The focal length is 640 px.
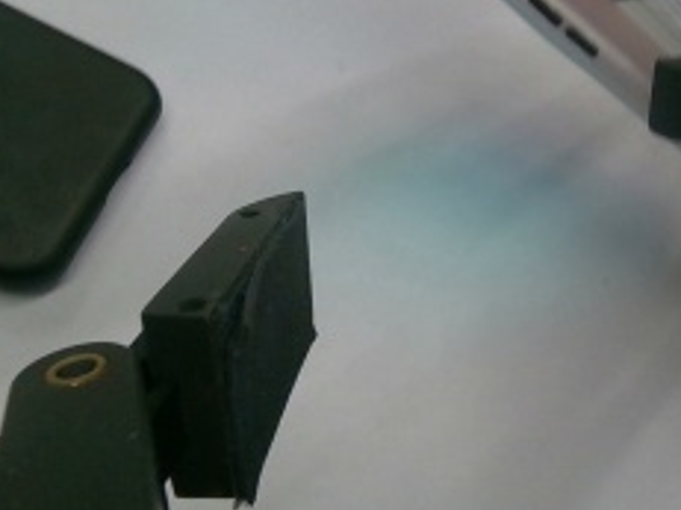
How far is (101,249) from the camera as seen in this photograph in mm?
195

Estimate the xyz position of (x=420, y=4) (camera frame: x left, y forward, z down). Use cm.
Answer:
(-3.6, 28.3, -11.3)

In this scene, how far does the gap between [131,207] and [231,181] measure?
0.104ft

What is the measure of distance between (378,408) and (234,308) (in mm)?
138

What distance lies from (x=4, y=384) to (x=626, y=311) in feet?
0.723

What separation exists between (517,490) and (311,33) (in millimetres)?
185

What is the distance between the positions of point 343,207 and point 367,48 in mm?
76

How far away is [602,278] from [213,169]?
0.535 feet

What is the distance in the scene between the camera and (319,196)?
0.227m

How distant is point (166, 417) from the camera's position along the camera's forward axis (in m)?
0.074

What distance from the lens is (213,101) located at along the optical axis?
226mm

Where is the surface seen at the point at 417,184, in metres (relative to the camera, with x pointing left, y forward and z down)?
(-0.030, 0.244, -0.027)

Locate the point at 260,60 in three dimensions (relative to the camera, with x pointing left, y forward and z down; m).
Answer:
(0.028, 0.240, -0.072)

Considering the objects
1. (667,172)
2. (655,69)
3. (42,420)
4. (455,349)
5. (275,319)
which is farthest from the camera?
(667,172)

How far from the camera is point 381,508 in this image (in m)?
0.194

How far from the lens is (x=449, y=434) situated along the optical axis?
210 millimetres

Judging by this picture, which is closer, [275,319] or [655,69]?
[275,319]

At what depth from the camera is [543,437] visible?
22.2 cm

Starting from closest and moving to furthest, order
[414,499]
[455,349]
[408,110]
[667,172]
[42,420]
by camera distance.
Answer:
[42,420] < [414,499] < [455,349] < [408,110] < [667,172]

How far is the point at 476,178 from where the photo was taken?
25.6 cm

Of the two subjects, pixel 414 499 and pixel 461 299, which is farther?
pixel 461 299

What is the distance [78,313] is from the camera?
0.186 m

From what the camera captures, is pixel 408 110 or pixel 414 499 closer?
pixel 414 499
